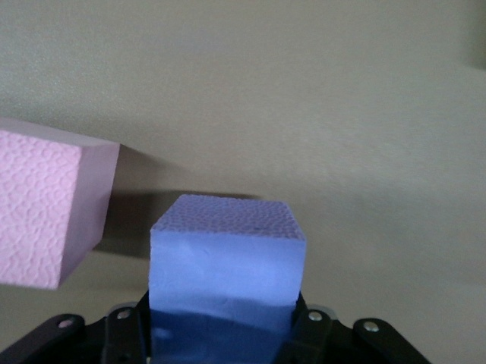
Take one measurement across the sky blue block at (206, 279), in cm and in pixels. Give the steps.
Actual size ≈ 5.9 cm
Opposite edges: (149, 279), (301, 279)
Apparent size = 301 - 149 = 152 px
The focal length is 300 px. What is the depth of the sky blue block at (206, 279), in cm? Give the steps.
Distance from the camera = focal length · actual size / apparent size = 300 · 5.9 / 152 = 11.6 cm
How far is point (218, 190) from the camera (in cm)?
18.3
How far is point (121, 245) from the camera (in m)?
0.177
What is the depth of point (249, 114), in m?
0.180
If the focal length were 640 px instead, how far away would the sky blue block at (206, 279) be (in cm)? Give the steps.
Distance from the camera = focal length · actual size / apparent size = 640 · 5.9 / 152 = 24.8 cm
